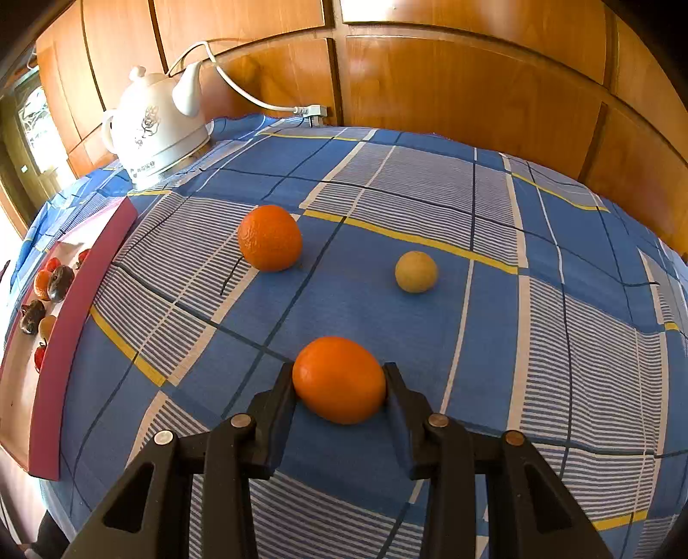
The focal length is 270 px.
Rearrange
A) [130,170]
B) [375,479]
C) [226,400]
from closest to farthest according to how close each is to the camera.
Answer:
1. [375,479]
2. [226,400]
3. [130,170]

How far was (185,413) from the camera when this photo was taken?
11.1 cm

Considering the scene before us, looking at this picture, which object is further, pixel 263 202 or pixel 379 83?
pixel 379 83

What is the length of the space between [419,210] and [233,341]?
16.2 cm

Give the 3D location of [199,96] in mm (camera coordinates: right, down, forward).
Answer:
(-194, -283, 248)

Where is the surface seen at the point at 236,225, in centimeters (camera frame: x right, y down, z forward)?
(-8.3, -6.0, 19.7)

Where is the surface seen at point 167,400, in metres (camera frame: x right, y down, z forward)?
(-0.093, 0.055, 0.114)

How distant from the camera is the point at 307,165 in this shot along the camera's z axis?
244 mm

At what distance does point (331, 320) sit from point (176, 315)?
0.102 metres

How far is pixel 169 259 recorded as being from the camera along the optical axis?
0.592 feet

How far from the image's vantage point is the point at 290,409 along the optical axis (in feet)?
0.318

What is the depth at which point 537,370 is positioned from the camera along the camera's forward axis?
0.364ft

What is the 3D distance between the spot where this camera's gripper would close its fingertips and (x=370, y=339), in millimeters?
23

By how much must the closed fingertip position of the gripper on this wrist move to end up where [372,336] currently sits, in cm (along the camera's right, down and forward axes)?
(1.6, -1.8, 0.5)

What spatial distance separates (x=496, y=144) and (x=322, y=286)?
1.085 ft

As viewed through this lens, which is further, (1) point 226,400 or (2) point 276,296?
(2) point 276,296

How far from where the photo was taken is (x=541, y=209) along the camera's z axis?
0.189m

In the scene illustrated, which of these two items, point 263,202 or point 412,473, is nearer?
point 412,473

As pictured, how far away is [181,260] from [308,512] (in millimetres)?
187

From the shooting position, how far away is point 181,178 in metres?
0.265

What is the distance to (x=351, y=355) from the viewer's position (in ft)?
0.335

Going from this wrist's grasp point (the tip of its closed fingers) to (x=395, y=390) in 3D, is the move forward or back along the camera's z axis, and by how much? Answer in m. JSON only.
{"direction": "back", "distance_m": 0.031}

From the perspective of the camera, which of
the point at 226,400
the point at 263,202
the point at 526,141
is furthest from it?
the point at 526,141

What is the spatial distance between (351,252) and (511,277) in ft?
0.358

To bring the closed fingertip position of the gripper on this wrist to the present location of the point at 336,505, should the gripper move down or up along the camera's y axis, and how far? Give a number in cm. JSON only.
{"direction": "down", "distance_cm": 4.9}

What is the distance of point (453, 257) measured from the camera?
0.528 feet

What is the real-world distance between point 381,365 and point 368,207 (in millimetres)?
126
